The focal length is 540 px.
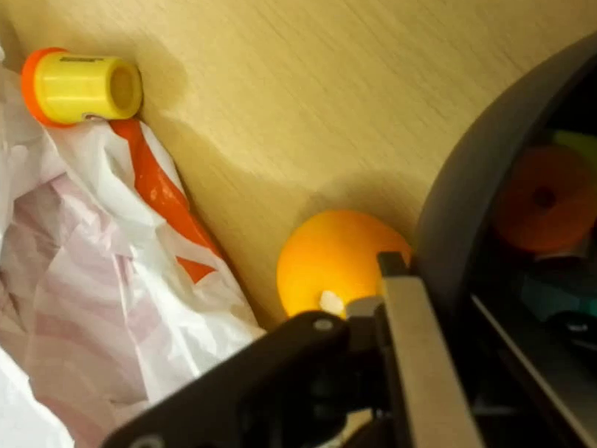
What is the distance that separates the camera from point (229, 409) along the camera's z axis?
91 millimetres

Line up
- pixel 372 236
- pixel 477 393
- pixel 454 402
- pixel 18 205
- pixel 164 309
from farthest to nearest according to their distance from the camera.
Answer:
pixel 18 205
pixel 164 309
pixel 372 236
pixel 477 393
pixel 454 402

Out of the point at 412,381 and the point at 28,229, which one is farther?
the point at 28,229

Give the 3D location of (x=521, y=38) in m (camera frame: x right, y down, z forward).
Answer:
(0.103, -0.086, 0.245)

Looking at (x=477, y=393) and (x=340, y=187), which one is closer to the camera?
(x=477, y=393)

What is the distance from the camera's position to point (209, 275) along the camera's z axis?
34.8 centimetres

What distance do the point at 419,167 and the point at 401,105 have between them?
0.113 ft

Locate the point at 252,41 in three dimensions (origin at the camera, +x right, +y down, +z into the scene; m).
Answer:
(-0.026, -0.106, 0.313)

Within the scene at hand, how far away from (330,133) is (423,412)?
23.9 centimetres

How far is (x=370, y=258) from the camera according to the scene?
271 mm

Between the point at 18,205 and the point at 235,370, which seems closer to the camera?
the point at 235,370

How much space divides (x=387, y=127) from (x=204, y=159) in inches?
5.17

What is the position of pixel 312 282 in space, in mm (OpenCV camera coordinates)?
(7, 30, 279)

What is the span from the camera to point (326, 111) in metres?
0.305

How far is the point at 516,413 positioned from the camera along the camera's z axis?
0.317 ft

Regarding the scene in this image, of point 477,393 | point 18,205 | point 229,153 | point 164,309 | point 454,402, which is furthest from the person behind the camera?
point 18,205

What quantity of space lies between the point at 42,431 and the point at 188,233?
14.6cm

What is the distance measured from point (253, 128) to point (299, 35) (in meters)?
0.064

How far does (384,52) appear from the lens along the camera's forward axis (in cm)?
27.8

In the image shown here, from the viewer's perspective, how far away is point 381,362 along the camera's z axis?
0.366 ft

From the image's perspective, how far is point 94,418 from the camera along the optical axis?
0.377 meters

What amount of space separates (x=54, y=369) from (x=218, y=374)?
33.1 cm

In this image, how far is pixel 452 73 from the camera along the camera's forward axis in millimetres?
265
